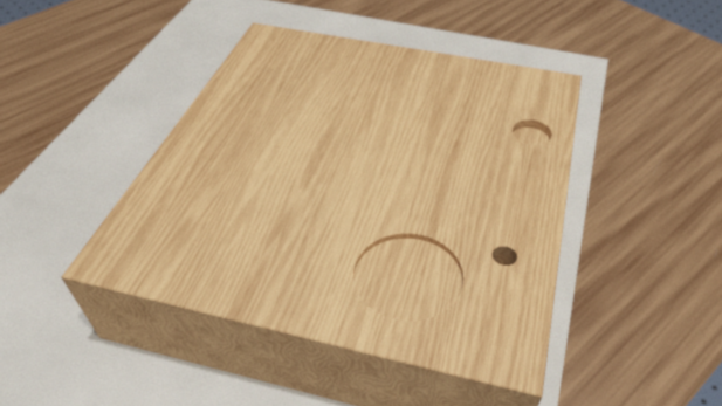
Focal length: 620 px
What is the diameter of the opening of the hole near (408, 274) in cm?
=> 4.9
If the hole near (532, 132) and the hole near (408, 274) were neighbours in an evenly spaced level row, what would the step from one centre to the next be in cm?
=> 11.9
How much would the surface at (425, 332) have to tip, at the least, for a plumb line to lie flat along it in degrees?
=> 90
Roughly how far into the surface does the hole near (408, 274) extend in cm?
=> 0.4
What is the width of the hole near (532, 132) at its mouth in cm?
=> 2.1
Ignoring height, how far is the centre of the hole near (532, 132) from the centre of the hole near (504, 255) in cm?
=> 9.0
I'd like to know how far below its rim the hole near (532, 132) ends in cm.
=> 0.5
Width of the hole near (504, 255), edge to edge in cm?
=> 1.1
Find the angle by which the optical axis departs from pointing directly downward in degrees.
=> 44
